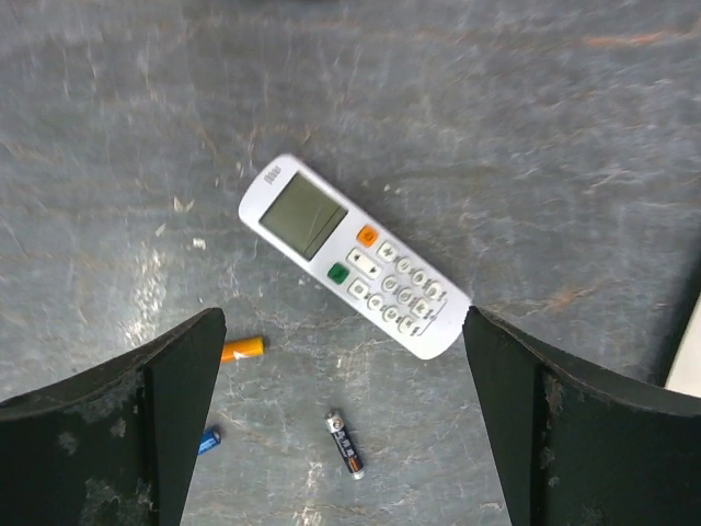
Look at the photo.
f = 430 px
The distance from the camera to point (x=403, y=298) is 24.2 cm.
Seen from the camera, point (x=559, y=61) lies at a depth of 27.3 cm.
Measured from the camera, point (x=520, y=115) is 27.1 cm away.
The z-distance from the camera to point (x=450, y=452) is 27.2 cm.
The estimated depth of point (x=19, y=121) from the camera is 23.9 cm.
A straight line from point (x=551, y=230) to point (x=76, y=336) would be 29.8 cm long.
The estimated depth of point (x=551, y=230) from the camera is 27.6 cm.
